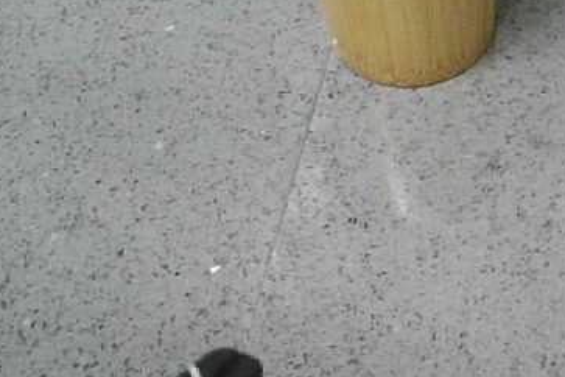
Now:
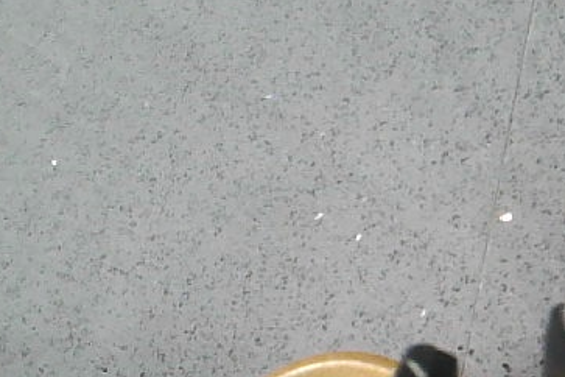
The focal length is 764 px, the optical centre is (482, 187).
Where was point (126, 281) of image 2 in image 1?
out of view
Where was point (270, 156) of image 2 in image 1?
out of view
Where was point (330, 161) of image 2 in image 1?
out of view
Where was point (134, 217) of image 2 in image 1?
out of view
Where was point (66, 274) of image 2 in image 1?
out of view
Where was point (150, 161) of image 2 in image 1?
out of view
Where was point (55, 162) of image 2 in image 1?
out of view
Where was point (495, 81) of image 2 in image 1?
out of view
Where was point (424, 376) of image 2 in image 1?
on the gripper
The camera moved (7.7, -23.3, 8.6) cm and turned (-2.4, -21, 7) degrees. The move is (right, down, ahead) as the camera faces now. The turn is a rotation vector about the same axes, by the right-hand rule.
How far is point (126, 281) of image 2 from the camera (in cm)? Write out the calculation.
Match in image 1: out of view, so can't triangulate
Depth ≈ 41.5 cm
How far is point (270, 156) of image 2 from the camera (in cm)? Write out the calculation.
Match in image 1: out of view, so can't triangulate
Depth ≈ 41.7 cm
